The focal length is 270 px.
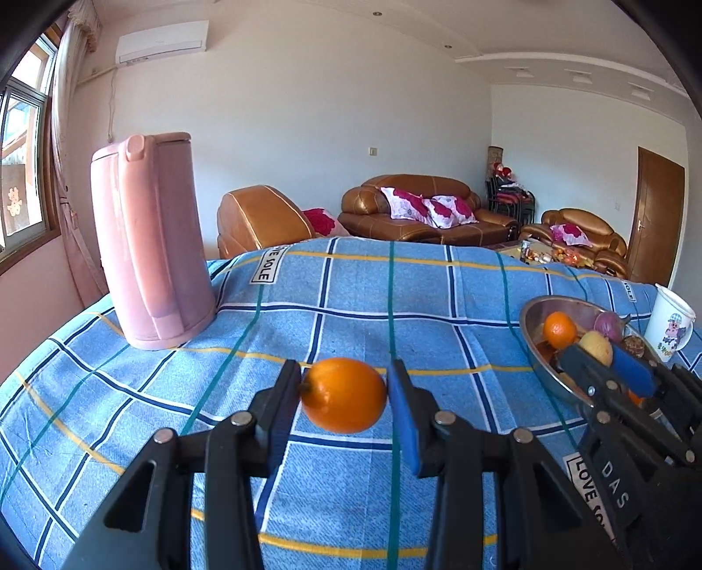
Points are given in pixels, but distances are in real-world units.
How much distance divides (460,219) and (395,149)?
1.08 m

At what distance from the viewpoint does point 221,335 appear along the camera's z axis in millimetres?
278

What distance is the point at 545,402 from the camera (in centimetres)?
18.1

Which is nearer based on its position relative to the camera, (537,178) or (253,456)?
(253,456)

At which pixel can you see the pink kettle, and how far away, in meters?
(149, 240), 0.163 meters

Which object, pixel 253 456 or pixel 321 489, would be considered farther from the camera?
pixel 321 489

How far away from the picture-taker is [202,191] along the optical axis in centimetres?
189.9

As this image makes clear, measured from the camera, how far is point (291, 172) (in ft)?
7.33

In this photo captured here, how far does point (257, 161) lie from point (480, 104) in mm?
3640

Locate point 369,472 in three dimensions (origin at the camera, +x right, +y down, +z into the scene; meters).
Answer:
(0.017, 0.111, 0.147)

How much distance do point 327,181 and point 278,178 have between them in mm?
492

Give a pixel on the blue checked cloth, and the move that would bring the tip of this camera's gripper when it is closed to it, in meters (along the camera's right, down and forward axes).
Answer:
(351, 297), offset (0.010, -0.037, 0.187)

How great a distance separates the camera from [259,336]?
273mm

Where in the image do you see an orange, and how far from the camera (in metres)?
[343, 395], 0.104 metres

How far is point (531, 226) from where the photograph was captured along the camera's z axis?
2.73 meters

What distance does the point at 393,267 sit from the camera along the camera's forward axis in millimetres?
328

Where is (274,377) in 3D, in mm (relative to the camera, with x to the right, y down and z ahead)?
(-60, 67, 222)

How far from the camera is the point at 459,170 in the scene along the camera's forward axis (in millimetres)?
3262

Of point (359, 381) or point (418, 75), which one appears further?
point (418, 75)

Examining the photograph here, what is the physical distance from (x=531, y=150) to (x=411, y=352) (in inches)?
180.35
